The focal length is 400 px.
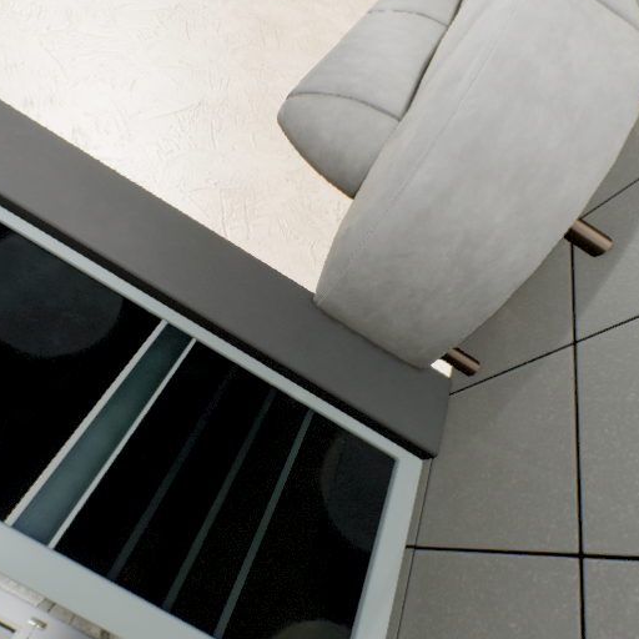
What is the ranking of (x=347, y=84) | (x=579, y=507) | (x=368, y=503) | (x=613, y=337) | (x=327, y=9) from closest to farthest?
(x=579, y=507)
(x=613, y=337)
(x=368, y=503)
(x=347, y=84)
(x=327, y=9)

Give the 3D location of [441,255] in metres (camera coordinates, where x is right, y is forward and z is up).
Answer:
(0.32, 1.10, 0.18)

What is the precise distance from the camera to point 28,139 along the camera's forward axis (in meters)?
1.19

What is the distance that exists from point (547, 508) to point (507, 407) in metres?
0.31

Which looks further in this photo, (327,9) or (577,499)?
(327,9)

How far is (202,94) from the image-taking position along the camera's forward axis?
1663mm

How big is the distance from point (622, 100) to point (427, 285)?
0.66m

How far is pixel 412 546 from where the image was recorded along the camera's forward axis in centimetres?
120

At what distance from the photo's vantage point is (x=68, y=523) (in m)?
0.92

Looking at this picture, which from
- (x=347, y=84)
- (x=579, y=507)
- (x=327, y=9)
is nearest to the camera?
(x=579, y=507)

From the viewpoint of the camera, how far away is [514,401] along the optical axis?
116 centimetres

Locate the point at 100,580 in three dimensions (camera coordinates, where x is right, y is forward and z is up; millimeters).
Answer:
(-495, 892, -585)

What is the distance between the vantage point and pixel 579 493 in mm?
855

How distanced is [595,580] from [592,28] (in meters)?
1.28

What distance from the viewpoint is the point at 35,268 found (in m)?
1.13

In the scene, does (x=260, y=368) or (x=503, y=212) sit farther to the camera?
(x=260, y=368)

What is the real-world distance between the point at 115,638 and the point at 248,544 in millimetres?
6289

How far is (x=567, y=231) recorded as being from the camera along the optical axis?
114 cm

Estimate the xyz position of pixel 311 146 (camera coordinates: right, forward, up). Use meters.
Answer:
(-0.04, 1.62, 0.72)

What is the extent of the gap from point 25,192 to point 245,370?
2.80 ft

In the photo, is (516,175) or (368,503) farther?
(368,503)

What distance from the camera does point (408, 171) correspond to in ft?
3.44

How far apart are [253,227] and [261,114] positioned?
67cm
